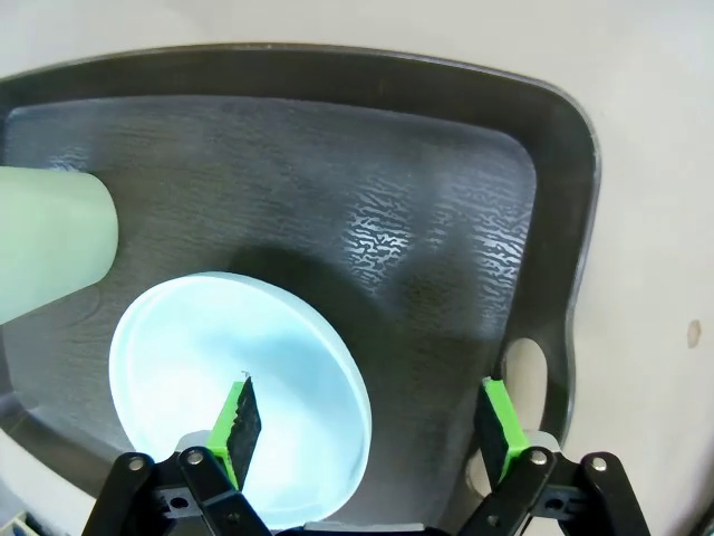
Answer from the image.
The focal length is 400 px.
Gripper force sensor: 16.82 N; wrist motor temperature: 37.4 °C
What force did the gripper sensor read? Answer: 16.82 N
What distance is the bowl near (223, 357) from the camera at, in centimetres? Answer: around 15.1 cm
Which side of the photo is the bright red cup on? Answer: The cup is pale green, on the left.
Where along the depth axis is the tray near (424, 169), counting from the camera, in centimetres? Answer: around 16.5 cm
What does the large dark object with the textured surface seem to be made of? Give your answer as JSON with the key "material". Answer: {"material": "plastic"}
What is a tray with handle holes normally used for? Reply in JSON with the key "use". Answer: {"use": "carrying and serving food or dishes"}
How far into the scene is point (314, 142), counting from the camera, in centimetres? Answer: around 17.1 cm
Given 20 cm, is point (138, 482) nearer the camera than that? Answer: yes
